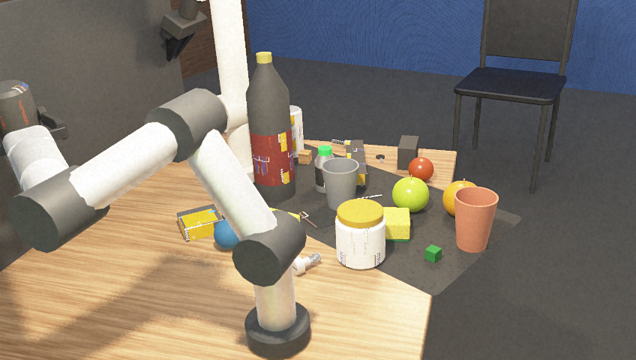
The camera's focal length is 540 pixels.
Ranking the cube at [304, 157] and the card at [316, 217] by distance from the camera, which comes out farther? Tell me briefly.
It would be the cube.
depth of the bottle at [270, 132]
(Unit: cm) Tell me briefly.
The camera is 109.8 centimeters from the bottle at [270, 132].
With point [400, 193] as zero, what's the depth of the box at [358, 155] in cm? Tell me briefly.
The gap is 19.4 centimeters.
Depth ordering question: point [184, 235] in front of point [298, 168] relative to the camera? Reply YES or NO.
YES
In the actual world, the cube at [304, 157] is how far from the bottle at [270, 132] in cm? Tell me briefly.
I'd say 24.3 centimeters.
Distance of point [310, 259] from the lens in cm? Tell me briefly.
About 94.2 centimeters.
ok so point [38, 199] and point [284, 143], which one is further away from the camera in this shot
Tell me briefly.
Point [284, 143] sits farther back.
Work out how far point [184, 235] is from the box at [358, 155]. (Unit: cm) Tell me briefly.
Somewhere around 44.6 centimeters.
